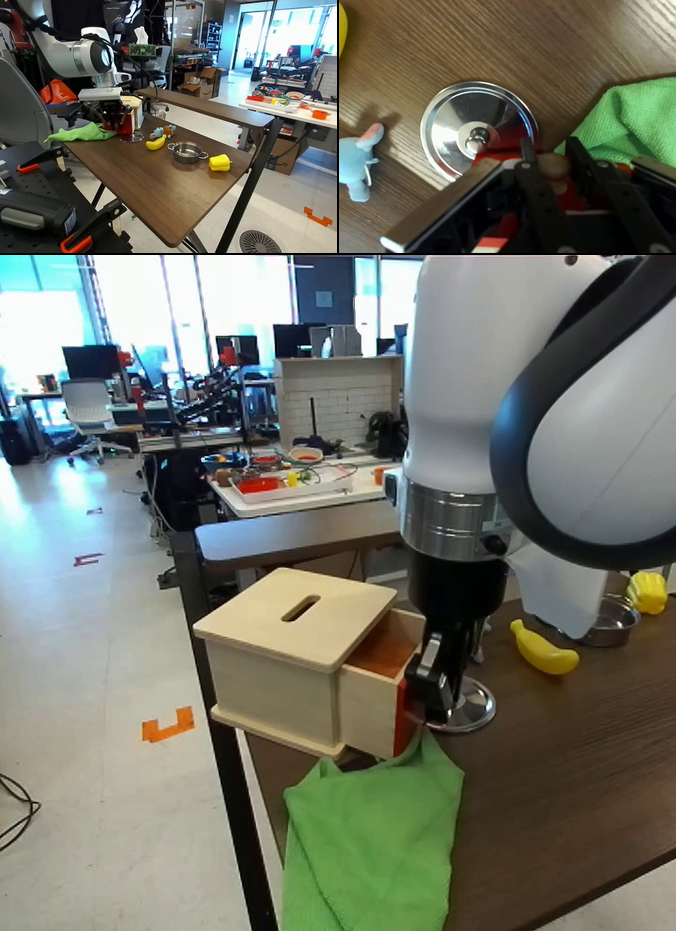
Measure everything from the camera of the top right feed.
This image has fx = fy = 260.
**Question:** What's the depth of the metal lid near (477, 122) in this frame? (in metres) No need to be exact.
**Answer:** It's 0.21 m away.

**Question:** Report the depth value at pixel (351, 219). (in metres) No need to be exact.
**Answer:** It's about 0.27 m away.

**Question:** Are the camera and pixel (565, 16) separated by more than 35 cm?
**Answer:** No.

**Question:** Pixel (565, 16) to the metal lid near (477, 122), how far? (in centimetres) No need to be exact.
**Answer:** They're about 10 cm apart.

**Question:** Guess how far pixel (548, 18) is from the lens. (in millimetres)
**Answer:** Around 174 mm.

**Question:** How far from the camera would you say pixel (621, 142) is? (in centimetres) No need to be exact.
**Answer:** It's 19 cm away.

